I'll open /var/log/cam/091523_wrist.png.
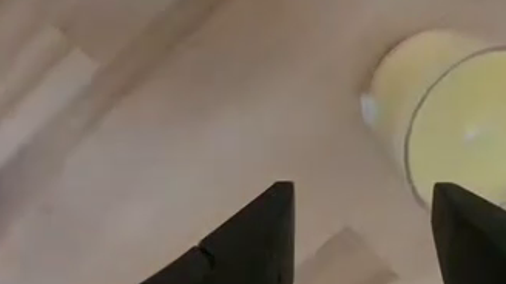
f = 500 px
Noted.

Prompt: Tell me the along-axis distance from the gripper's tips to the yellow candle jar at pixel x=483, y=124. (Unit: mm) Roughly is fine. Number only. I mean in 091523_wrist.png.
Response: 28

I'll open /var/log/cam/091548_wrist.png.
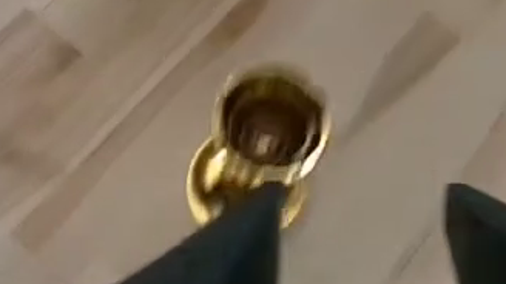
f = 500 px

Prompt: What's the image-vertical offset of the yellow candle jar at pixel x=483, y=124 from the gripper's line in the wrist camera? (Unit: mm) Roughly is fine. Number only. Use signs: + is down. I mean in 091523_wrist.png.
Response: -9

